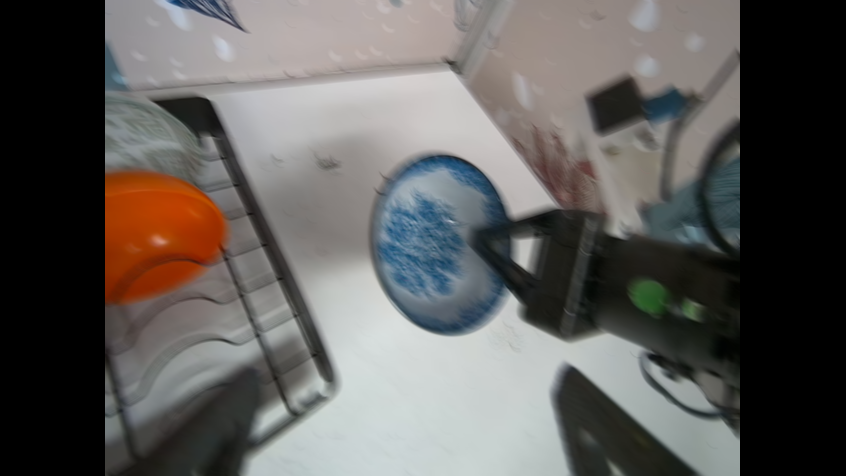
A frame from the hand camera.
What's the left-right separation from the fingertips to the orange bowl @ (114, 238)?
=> That's 209 millimetres to the left.
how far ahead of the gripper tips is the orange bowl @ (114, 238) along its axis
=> Something like 123 millimetres.
